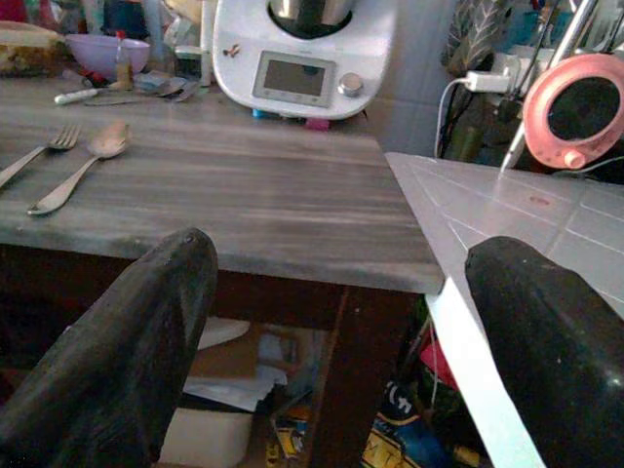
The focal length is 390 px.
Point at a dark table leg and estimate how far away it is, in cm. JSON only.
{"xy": [367, 336], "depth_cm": 34.4}
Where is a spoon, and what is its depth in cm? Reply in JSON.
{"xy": [109, 143], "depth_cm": 40.2}
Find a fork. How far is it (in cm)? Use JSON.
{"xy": [63, 141], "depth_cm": 41.2}
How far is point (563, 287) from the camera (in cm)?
7.2
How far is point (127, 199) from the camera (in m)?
0.33
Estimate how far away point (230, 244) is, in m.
0.30
